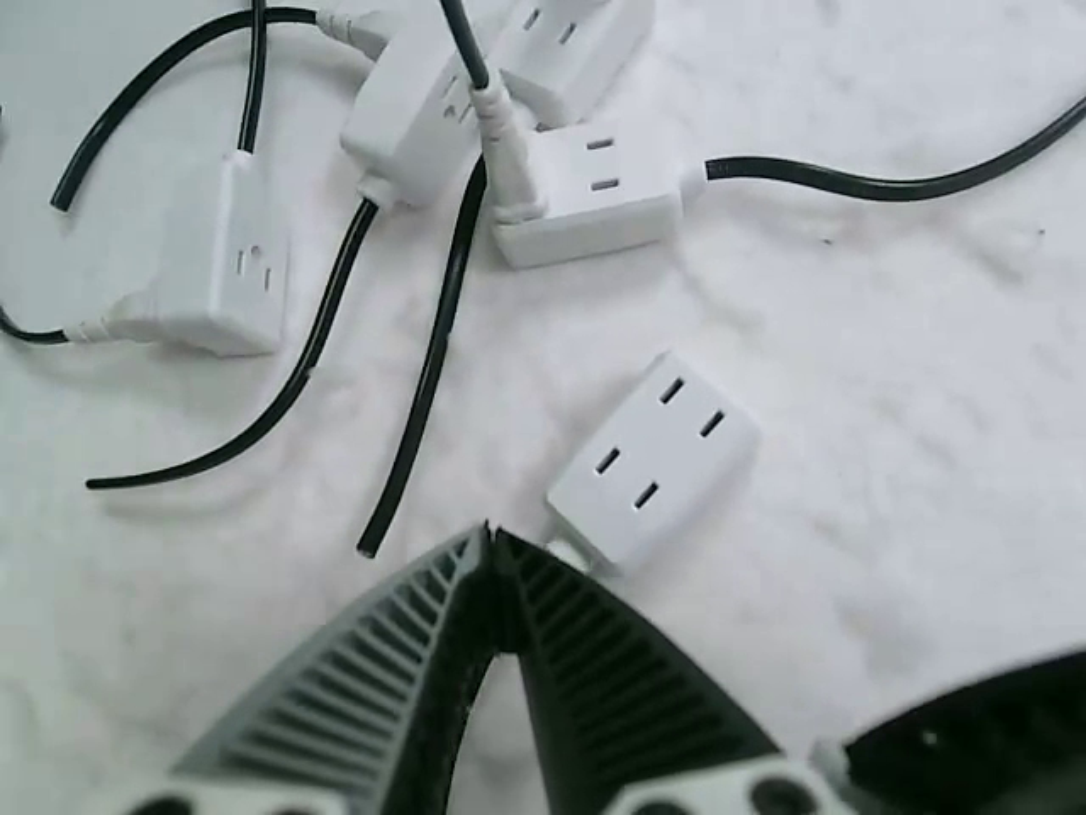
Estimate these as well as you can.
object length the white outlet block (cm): 4.8
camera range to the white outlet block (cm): 17.1
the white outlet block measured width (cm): 3.0
